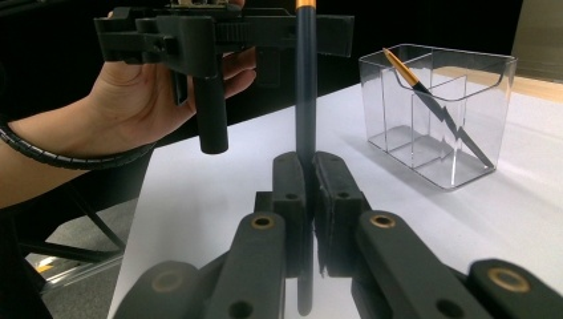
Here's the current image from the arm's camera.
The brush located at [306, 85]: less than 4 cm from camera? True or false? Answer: false
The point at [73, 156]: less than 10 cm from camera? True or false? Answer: false
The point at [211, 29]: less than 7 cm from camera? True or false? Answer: false
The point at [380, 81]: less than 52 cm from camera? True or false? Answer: true
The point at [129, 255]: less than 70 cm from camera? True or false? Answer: true
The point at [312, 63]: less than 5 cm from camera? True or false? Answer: false
